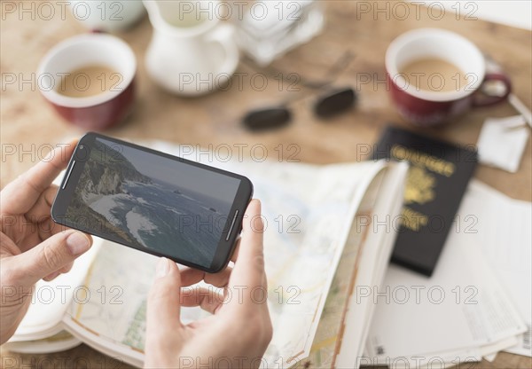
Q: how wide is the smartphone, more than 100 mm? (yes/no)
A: No.
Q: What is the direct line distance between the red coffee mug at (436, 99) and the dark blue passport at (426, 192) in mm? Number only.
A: 84
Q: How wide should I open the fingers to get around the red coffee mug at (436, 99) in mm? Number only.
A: 90
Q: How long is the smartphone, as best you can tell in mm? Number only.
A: 141
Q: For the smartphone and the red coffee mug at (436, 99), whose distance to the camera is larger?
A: red coffee mug
